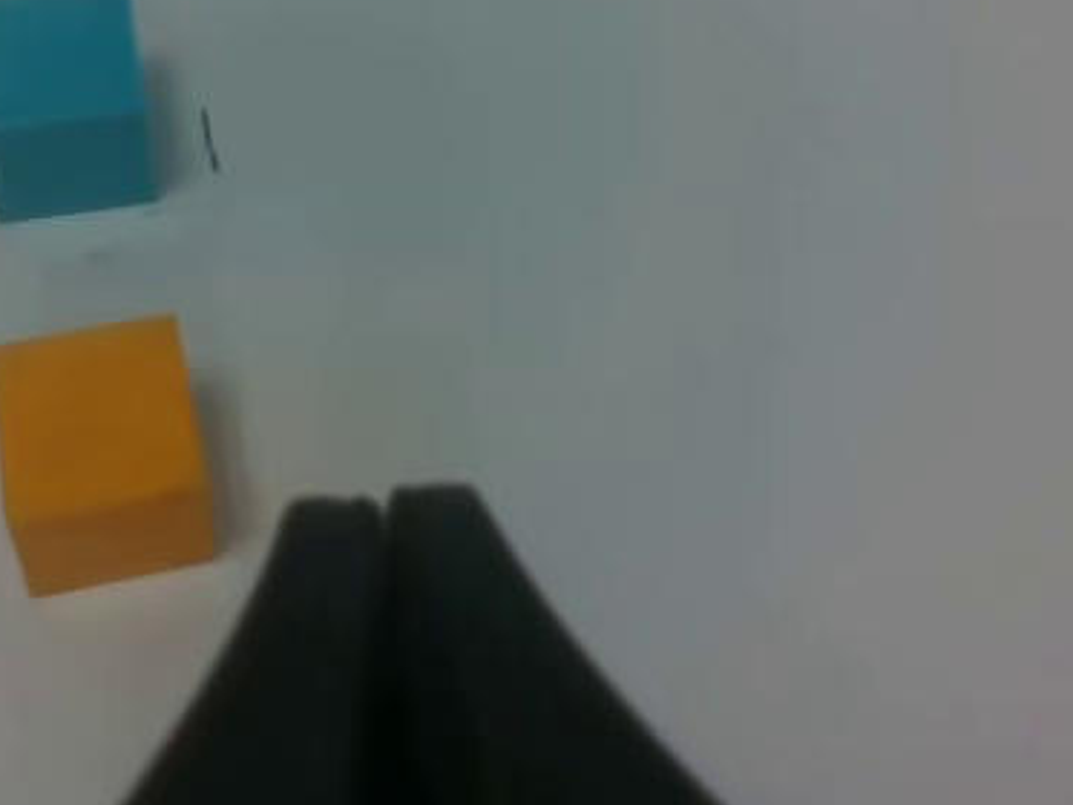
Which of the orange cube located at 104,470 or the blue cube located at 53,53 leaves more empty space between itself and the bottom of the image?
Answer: The blue cube.
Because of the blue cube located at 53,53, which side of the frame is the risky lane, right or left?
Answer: Left.
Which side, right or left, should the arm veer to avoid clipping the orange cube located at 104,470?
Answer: Right.
